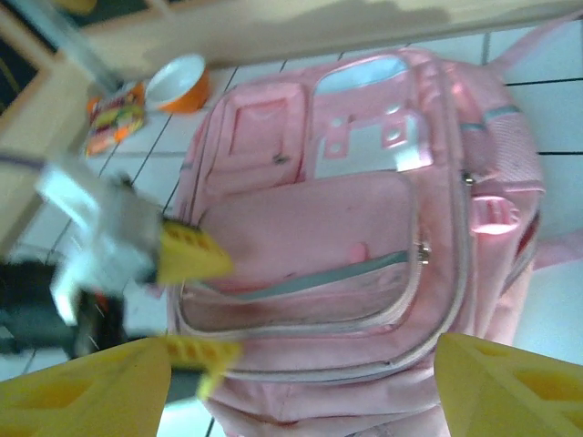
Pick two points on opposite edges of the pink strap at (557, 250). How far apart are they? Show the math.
Actual size ~ 2.3 cm
Edges: (555, 238), (561, 263)
Size in pixels = sqrt((561 - 555)**2 + (263 - 238)**2) = 26 px
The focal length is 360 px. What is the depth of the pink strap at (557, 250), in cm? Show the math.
Depth = focal length * actual size / size in pixels = 360 * 2.3 / 26 = 31.8 cm
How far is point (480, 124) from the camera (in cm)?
33.1
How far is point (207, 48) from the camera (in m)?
0.67
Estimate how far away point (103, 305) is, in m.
0.23
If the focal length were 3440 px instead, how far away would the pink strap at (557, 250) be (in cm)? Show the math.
Depth = focal length * actual size / size in pixels = 3440 * 2.3 / 26 = 304.3 cm
